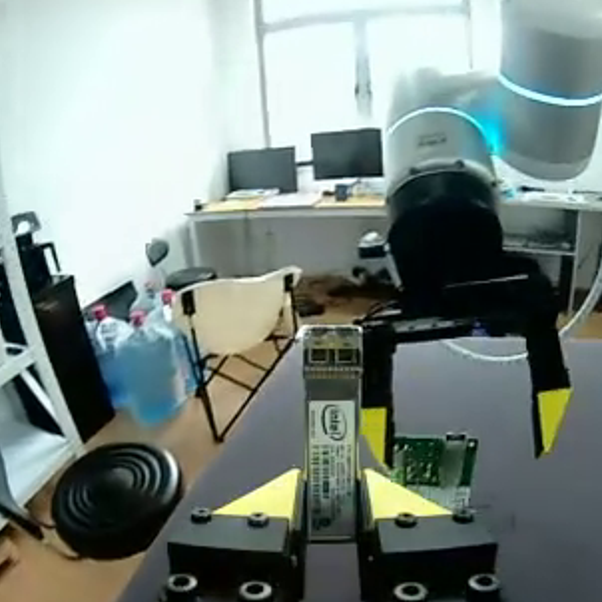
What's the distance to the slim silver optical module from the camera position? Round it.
Looks like 10 centimetres.
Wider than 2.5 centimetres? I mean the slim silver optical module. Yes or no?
No.
